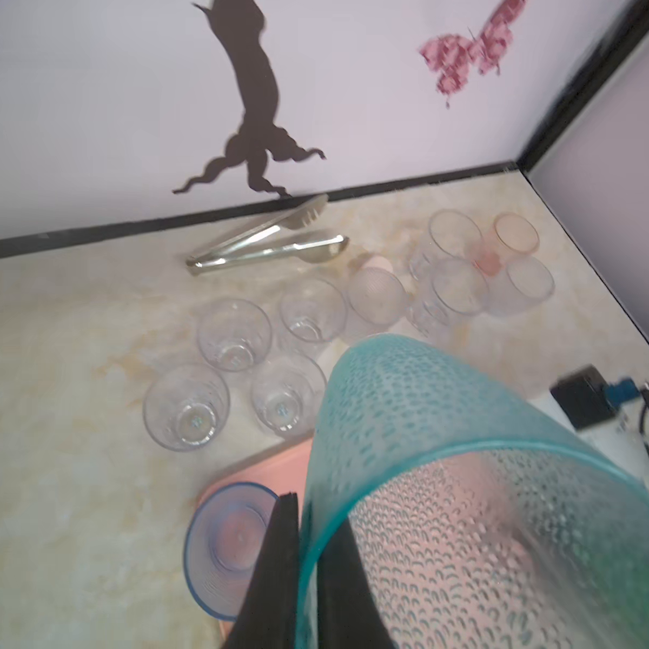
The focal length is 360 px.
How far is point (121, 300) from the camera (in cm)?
49.0
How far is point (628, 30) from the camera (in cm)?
59.6
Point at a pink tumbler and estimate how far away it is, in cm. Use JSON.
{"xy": [514, 236], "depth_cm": 56.7}
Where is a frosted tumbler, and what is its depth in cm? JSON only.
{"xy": [376, 300], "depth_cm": 45.0}
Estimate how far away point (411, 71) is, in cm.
55.2
